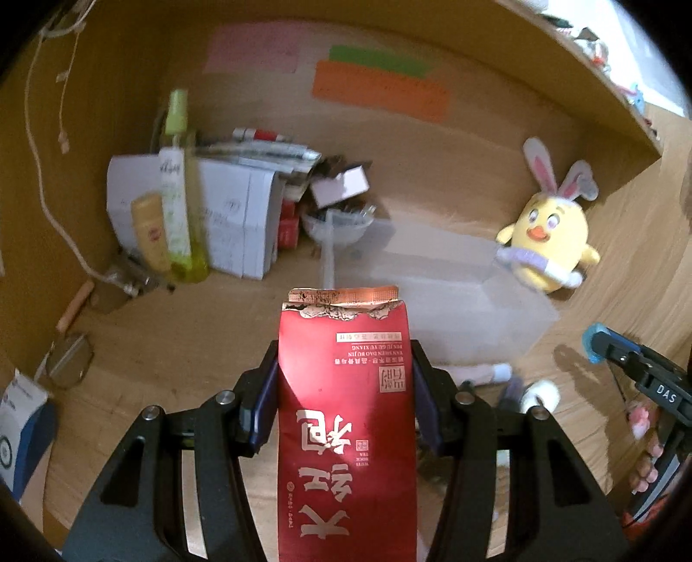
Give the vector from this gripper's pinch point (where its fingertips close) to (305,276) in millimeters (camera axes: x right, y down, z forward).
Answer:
(-50, -38, 199)

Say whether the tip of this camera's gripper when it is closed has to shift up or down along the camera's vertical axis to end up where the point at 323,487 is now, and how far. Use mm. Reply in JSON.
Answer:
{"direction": "down", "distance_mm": 40}

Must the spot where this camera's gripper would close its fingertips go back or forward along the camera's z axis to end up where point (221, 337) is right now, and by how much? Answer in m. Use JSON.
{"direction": "forward", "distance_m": 0.101}

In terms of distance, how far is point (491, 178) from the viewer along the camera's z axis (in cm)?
40.7

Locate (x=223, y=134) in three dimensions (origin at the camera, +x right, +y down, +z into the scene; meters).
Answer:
(-0.190, -0.225, 0.338)

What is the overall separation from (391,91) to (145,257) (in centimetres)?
40.9

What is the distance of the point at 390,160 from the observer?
0.389 meters

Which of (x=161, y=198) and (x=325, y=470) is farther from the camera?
(x=161, y=198)

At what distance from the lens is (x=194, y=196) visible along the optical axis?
0.782 ft

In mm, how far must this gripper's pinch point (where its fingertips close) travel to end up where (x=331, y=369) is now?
35

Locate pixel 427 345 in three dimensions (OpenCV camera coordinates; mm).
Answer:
(73, 59, 225)

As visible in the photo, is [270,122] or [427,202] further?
[427,202]

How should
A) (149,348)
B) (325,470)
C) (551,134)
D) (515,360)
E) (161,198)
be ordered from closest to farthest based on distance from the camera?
(325,470)
(149,348)
(161,198)
(515,360)
(551,134)

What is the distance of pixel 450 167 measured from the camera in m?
0.398

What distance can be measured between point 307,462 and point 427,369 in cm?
5.6

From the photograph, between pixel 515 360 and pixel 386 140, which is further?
pixel 386 140

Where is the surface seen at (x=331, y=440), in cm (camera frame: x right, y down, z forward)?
(-0.5, 5.8, 8.3)

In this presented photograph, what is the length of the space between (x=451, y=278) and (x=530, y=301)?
130 mm

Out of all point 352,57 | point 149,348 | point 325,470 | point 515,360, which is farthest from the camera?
point 352,57

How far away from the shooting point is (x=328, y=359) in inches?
3.84

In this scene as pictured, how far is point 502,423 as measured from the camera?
0.066 meters

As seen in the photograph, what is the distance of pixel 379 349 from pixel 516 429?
60mm

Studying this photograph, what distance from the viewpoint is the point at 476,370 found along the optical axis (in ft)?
0.747

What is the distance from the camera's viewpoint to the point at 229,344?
227 mm

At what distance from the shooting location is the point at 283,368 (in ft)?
0.317

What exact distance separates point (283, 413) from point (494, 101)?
50.0cm

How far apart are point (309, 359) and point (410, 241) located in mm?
269
